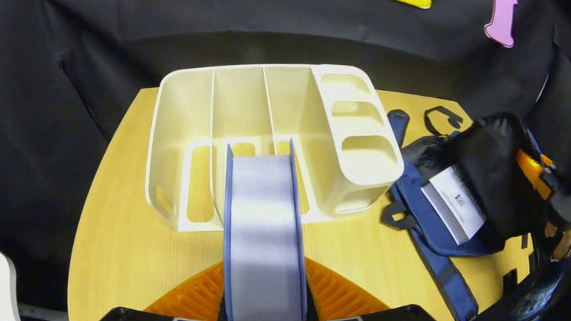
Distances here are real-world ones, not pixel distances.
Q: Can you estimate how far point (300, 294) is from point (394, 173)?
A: around 236 millimeters
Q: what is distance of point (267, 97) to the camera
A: around 370 millimeters
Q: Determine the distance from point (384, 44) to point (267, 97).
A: around 333 millimeters
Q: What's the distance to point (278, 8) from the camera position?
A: around 412 millimeters
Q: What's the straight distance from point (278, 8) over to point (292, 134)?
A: around 321 millimeters
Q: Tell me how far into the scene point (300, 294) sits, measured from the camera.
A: around 102 millimeters
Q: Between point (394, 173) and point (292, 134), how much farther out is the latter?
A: around 190 millimeters
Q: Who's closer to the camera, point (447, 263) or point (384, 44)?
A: point (447, 263)
